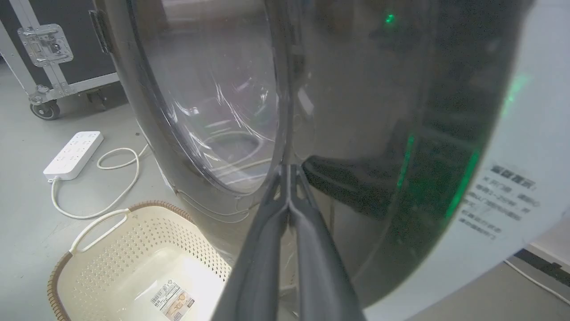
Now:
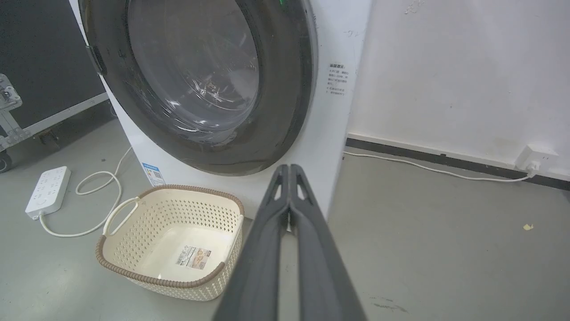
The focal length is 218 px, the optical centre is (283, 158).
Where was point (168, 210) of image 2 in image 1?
[164, 229]
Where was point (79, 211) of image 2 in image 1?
[90, 188]
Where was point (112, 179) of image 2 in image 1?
[134, 160]
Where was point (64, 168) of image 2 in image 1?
[97, 134]
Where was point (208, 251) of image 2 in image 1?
[191, 300]
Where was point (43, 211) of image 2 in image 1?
[58, 177]
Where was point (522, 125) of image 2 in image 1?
out of view
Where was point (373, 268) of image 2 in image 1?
out of view
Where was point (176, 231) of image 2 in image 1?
[168, 254]
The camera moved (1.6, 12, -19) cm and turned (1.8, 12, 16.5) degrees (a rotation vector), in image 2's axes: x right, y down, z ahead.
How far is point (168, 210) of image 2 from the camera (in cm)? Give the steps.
Same point in image 1: (164, 229)
Lens distortion: small
Corrected for the turn = (164, 229) rotated by (-1.8, -12, -16.5) degrees = (127, 291)
Parallax in y = 291 − 210 = 81 px
Pixels from centre = 291 − 158 = 133 px
Depth = (focal length × move down − pixels from centre × move ahead) ÷ parallax = (218 × 12 − 133 × (-19)) ÷ 81 = (2616 − (-2527)) ÷ 81 = 5143 ÷ 81 = 63.5 cm
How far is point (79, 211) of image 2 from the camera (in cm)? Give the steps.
Same point in image 1: (90, 188)
Lens distortion: too large to triangulate
Estimated depth ≈ 71.5 cm
